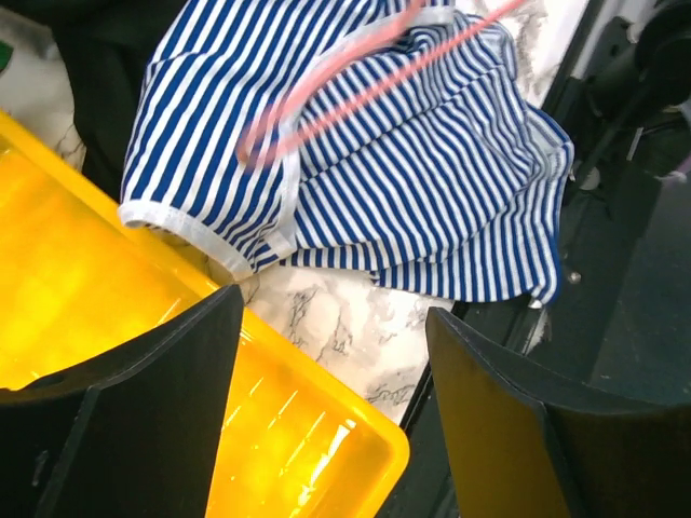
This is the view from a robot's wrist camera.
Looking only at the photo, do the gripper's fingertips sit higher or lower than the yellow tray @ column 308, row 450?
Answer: higher
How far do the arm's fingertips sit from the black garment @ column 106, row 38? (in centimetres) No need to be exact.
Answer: ~24 centimetres
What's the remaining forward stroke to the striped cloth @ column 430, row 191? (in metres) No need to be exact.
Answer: ~0.16 metres
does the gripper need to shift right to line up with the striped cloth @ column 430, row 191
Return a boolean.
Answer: true
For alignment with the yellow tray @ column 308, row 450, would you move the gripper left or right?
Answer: left
